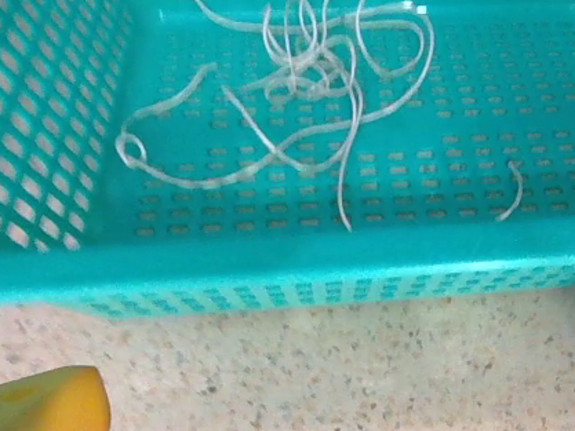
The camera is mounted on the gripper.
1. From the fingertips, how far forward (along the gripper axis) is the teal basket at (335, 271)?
3.9 centimeters
